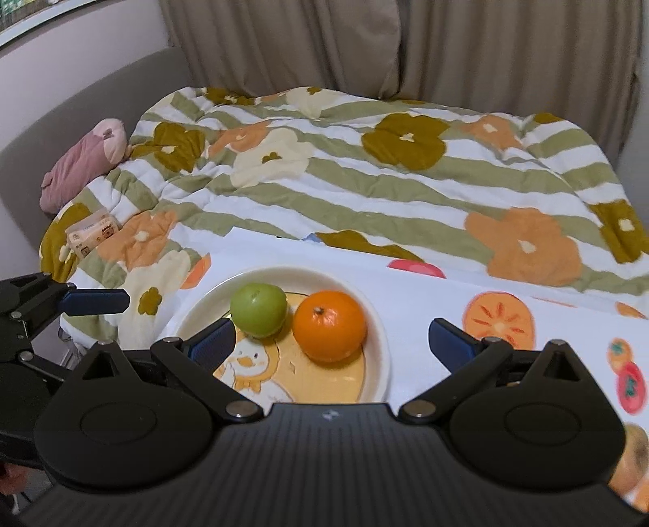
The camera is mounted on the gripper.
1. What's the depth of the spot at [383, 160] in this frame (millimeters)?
809 millimeters
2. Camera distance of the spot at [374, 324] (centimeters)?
24.9 centimeters
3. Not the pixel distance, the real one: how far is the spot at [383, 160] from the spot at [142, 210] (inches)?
28.7 inches
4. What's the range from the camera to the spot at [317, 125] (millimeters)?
964 millimeters
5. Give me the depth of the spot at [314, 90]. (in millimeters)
1124 millimeters
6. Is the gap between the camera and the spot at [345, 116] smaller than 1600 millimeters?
yes
